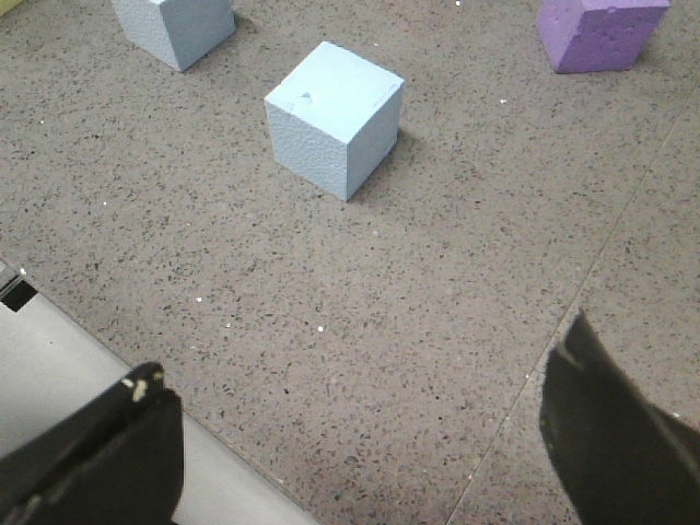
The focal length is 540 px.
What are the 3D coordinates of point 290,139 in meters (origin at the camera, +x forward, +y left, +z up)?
(0.333, 0.035, 0.068)

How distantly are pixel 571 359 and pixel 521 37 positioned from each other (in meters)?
0.39

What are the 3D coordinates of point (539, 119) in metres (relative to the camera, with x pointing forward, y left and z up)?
(0.389, -0.139, 0.093)

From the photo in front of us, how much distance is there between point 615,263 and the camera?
333mm

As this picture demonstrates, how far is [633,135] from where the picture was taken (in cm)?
38.4

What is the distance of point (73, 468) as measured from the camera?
0.255 ft

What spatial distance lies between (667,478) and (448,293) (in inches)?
9.77

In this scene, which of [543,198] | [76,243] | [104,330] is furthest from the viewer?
[543,198]

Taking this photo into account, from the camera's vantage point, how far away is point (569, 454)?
0.339ft

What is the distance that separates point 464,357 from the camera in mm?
302

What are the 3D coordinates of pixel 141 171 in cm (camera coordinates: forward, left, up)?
(35.9, 13.6, 5.2)

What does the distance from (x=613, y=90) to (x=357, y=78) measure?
20.9 cm

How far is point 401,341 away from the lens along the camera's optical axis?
305 mm

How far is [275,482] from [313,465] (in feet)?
0.07

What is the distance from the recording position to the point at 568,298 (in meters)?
0.32

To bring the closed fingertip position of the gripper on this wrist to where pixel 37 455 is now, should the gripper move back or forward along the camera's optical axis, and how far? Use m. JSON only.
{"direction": "back", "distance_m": 0.038}

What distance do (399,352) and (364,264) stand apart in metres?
0.06

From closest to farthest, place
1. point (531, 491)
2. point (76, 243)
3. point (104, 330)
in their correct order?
point (531, 491) < point (104, 330) < point (76, 243)

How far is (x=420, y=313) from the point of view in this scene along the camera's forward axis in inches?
12.37

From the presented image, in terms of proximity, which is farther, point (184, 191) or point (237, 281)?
point (184, 191)

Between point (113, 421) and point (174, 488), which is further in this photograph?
point (174, 488)

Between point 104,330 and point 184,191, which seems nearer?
point 104,330

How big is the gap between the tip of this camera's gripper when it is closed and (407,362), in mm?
188

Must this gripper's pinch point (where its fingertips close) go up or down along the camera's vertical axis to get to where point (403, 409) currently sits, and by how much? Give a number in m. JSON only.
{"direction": "down", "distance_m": 0.053}

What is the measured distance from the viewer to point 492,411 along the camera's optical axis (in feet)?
0.94

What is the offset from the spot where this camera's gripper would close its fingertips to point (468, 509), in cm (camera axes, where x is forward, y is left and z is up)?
(14.9, -5.7, -9.5)

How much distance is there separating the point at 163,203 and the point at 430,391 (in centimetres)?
20.2
